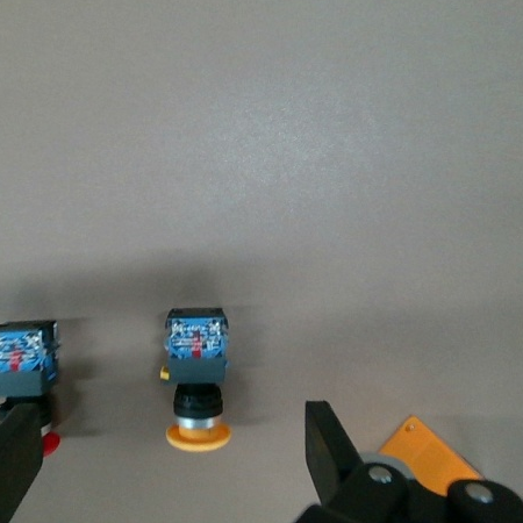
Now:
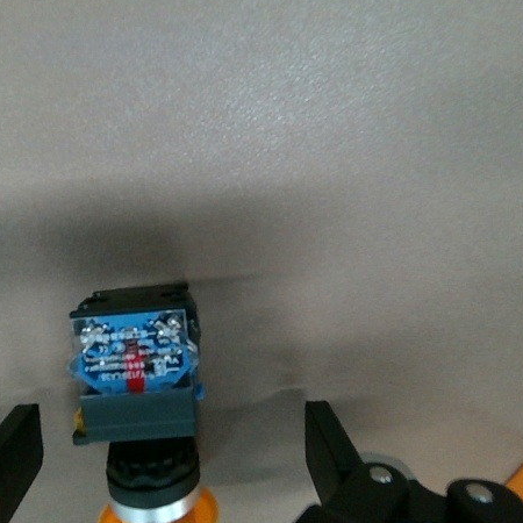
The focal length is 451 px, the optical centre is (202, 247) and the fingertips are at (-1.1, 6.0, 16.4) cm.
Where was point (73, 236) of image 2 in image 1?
[163, 279]
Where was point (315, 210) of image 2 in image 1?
[292, 274]
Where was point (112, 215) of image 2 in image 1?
[184, 269]
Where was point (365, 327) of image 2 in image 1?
[317, 338]
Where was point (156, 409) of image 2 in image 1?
[205, 367]
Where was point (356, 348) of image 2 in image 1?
[311, 349]
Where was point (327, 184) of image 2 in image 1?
[299, 260]
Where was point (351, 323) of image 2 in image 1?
[308, 336]
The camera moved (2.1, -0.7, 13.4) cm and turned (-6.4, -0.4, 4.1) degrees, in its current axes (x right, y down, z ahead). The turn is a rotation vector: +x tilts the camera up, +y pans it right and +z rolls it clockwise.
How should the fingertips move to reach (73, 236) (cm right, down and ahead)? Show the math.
In image 1: (163, 279)
Lens distortion: small
Without the rotation = (163, 279) rotated by (6.4, 0.4, -4.1) degrees = (167, 231)
Shift in x = 167 - 73 = 94 px
Pixels from centre = 167 - 202 = -35 px
Depth = (focal length * move right - pixels from centre * move ahead) / shift = (451 * 2.1 - (-35) * 13.4) / 94 = (947.1 - (-469)) / 94 = 1416.1 / 94 = 15.1 cm
Right of the camera = (x - centre x) * depth / focal length = (73 - 202) * 15.1 / 451 = -4.3 cm
Down from the camera = (y - centre y) * depth / focal length = (236 - 247) * 15.1 / 451 = -0.4 cm
Offset = (right, down, depth) - fingertips = (-4.3, -0.4, 15.1) - (-1.1, 6.0, 16.4) = (-3.2, -6.4, -1.3) cm
Between the fingers? no
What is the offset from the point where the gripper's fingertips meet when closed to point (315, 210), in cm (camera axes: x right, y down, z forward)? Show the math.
In image 1: (292, 274)
Lens distortion: small
Without the rotation = (292, 274) rotated by (6.4, 0.4, -4.1) degrees = (295, 217)
Shift in x = 295 - 315 = -20 px
Pixels from centre = 295 - 202 = 93 px
Depth = (focal length * move right - pixels from centre * move ahead) / shift = (451 * 2.1 - 93 * 13.4) / (-20) = (947.1 - 1246.2) / (-20) = -299.1 / (-20) = 15.0 cm
Right of the camera = (x - centre x) * depth / focal length = (315 - 202) * 15.0 / 451 = 3.8 cm
Down from the camera = (y - centre y) * depth / focal length = (210 - 247) * 15.0 / 451 = -1.2 cm
Offset = (right, down, depth) - fingertips = (3.8, -1.2, 15.0) - (-1.1, 6.0, 16.4) = (4.9, -7.2, -1.4) cm
Between the fingers? no
